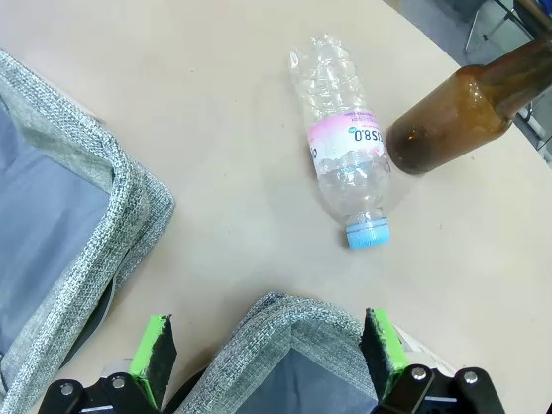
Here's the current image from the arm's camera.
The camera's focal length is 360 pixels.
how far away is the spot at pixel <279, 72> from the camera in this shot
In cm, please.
Somewhere near 29.9 cm.

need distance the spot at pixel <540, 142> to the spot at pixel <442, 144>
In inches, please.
It's about 73.2 in.

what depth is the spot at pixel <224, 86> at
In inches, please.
The camera is 11.3 in from the spot at pixel <224, 86>.

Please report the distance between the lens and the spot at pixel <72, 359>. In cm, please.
The camera is 22.4 cm from the spot at pixel <72, 359>.

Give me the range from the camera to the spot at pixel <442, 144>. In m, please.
About 0.242 m.

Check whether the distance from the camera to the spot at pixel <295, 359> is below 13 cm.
No.

